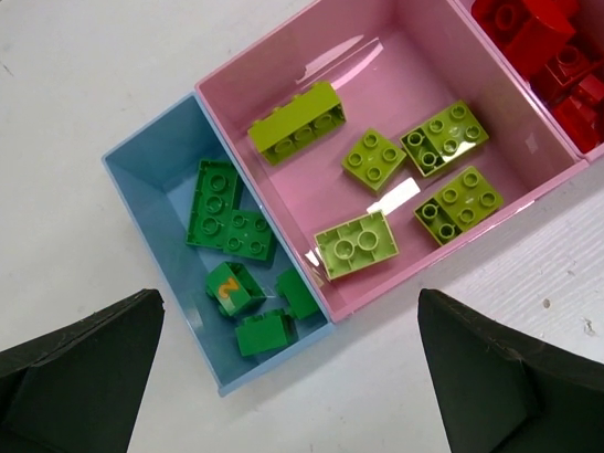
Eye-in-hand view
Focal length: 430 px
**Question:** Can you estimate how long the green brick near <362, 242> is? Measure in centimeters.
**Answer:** 4.7 cm.

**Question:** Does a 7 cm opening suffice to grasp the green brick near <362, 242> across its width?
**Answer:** Yes.

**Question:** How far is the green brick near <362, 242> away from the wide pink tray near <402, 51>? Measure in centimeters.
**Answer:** 14.4 cm.

